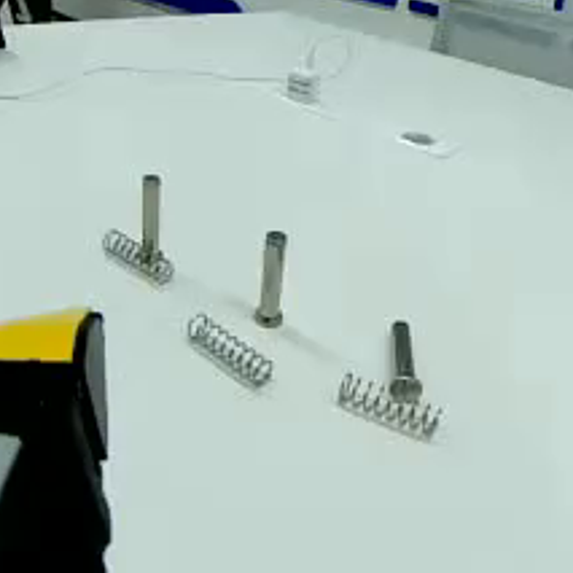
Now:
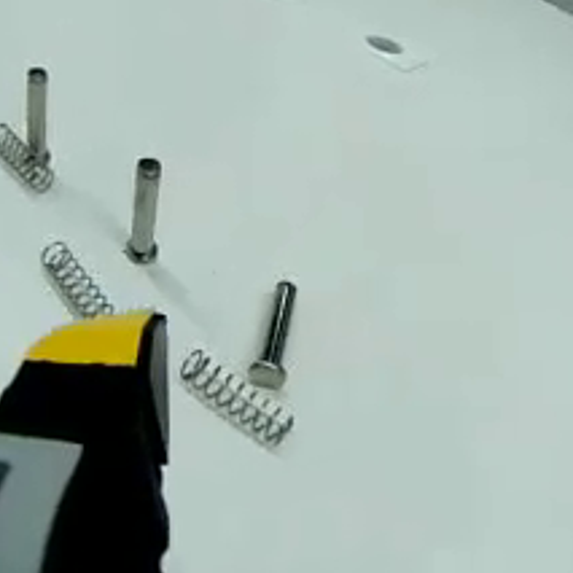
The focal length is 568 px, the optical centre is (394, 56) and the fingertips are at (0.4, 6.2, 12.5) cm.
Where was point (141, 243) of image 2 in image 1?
[269, 309]
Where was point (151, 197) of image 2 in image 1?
[278, 266]
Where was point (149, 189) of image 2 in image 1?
[276, 259]
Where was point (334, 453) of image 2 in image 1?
[478, 439]
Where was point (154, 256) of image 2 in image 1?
[280, 320]
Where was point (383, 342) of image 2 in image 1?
[491, 356]
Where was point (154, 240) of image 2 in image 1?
[280, 305]
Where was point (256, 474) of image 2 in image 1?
[419, 464]
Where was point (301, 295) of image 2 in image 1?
[413, 331]
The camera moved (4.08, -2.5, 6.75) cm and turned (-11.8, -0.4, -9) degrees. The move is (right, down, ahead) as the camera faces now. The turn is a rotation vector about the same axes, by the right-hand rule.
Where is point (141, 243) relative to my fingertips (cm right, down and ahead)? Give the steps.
In image 1: (269, 309)
Lens distortion: too large to triangulate
Depth by eye ≈ 24.8 cm
Right of the camera ≈ -12.4 cm
Down from the camera ≈ 9.2 cm
From the fingertips = (right, down, depth) - fingertips = (-12.4, 9.2, 24.8) - (0.4, 6.2, 12.5) = (-12.8, 3.0, 12.3) cm
Would closing now pinch that exact spot? no
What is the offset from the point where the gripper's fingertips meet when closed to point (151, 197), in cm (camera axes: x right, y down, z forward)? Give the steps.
In image 1: (278, 266)
Lens distortion: too large to triangulate
Depth by eye ≈ 23.8 cm
Right of the camera ≈ -11.1 cm
Down from the camera ≈ 6.5 cm
From the fingertips = (right, down, depth) - fingertips = (-11.1, 6.5, 23.8) - (0.4, 6.2, 12.5) = (-11.5, 0.3, 11.3) cm
Would closing now pinch that exact spot? no
